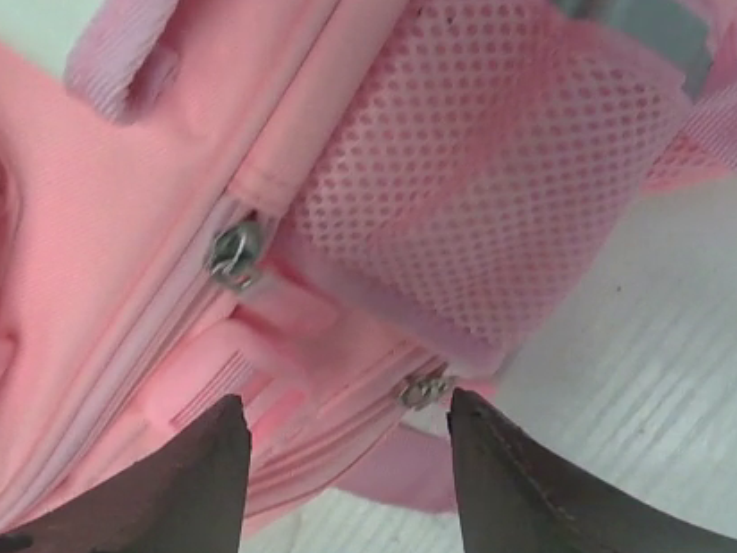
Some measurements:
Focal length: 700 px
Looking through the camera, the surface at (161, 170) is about 14.6 cm away.
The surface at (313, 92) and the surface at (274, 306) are 5.2 cm apart.
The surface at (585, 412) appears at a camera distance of 22.9 cm.
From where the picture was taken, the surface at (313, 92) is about 14.0 cm away.
